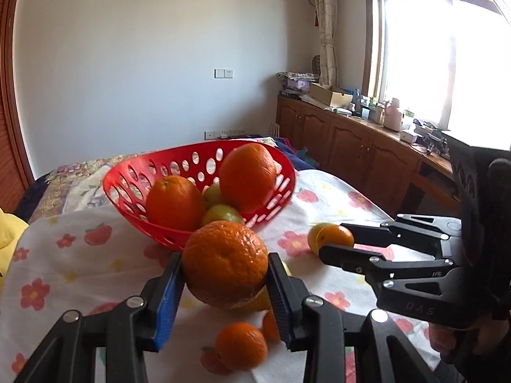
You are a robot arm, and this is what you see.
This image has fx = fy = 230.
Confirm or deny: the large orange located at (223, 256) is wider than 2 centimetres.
Yes.
